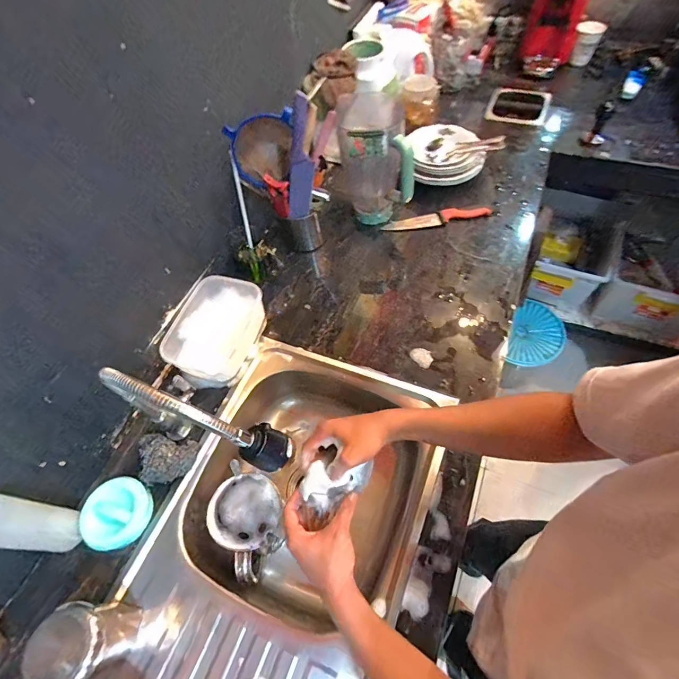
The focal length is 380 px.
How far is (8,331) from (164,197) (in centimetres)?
31.1

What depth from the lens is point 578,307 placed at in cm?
150.0

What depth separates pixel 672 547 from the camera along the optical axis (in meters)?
0.25

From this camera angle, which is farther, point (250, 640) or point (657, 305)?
point (657, 305)

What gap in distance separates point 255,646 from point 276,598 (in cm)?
8.6

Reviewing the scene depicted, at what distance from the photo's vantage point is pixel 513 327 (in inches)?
55.65

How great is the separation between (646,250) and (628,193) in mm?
221

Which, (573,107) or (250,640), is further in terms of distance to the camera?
(573,107)

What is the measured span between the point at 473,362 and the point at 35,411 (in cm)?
70.7

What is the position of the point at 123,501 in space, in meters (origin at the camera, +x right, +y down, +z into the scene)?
(-0.345, 0.258, 0.599)

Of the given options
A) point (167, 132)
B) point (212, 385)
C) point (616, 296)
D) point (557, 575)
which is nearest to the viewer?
point (557, 575)

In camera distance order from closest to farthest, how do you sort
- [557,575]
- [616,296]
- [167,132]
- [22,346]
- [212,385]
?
[557,575]
[22,346]
[167,132]
[212,385]
[616,296]

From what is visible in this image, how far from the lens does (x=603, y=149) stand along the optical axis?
0.99 metres

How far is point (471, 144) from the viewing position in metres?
0.92

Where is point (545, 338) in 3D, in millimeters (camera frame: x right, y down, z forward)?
(770, -5, 1408)

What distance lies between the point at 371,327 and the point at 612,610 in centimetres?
56.0

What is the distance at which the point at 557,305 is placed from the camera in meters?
1.51

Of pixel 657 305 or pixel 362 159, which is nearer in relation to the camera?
pixel 362 159

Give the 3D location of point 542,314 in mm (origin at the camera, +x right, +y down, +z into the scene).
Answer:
(781, -95, 1446)

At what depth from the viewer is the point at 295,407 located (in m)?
0.79

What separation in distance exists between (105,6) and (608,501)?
790 millimetres

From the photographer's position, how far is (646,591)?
257 mm

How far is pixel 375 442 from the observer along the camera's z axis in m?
0.48
